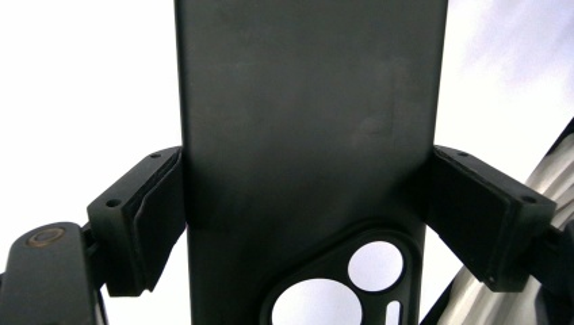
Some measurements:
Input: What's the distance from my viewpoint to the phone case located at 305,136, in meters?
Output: Approx. 0.079 m
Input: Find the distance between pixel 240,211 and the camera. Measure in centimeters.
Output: Approx. 8.3 cm
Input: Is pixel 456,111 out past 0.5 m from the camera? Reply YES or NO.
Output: NO
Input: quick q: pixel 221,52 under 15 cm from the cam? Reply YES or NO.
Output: YES
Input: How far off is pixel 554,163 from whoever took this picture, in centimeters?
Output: Approx. 26.3 cm
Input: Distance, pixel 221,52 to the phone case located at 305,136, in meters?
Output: Approx. 0.031 m
